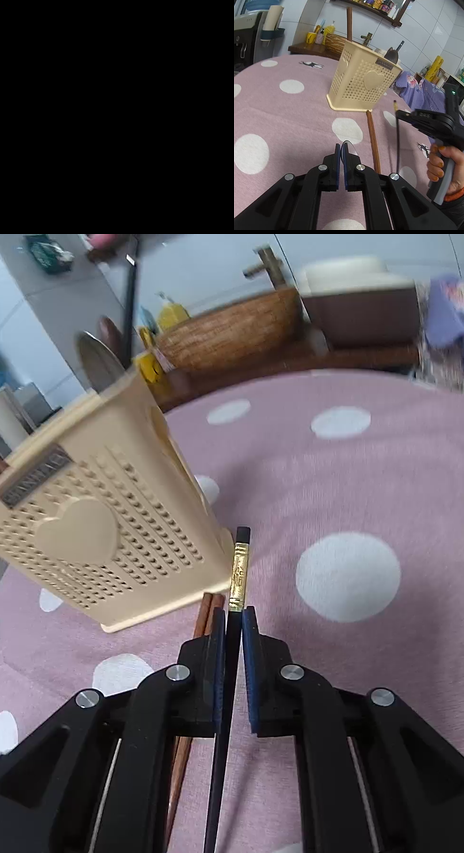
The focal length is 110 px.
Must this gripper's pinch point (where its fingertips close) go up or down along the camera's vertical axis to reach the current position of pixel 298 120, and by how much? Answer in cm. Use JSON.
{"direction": "up", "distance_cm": 2.9}

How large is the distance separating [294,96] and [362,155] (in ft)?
0.663

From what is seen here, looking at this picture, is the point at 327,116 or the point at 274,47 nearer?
the point at 327,116

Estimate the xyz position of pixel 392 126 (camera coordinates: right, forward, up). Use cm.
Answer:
(13.5, 31.3, -3.5)

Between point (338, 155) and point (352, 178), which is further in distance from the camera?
point (338, 155)

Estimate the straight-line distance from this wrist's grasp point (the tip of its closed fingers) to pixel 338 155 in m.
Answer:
0.034

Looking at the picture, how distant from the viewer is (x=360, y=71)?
19.9 cm

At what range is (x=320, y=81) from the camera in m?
0.329

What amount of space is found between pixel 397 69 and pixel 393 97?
303 millimetres

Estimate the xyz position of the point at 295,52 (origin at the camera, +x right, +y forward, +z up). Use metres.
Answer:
(-0.350, 0.574, 0.428)

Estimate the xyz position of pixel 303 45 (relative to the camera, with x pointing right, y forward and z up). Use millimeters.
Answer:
(-333, 637, 525)

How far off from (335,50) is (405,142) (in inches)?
27.13

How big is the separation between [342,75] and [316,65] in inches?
11.00

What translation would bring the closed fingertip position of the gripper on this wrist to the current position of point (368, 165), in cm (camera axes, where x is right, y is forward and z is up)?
(4.7, 5.7, -5.3)

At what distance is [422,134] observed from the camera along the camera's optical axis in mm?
389

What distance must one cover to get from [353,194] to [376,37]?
121.8cm

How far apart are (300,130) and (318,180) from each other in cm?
13.3

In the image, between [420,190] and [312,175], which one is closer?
[312,175]

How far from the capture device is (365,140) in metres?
0.227

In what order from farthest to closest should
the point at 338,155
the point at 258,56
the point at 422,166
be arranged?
the point at 258,56 → the point at 422,166 → the point at 338,155

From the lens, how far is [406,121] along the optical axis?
226mm

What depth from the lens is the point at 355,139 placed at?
21.9 cm

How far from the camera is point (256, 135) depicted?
128mm

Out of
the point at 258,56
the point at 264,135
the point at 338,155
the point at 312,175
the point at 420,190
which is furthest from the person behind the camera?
the point at 258,56

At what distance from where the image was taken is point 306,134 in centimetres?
17.8

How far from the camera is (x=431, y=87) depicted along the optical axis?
85.7 centimetres

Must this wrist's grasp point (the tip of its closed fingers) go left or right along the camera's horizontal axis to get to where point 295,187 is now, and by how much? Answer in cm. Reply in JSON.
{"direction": "left", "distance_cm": 2.7}
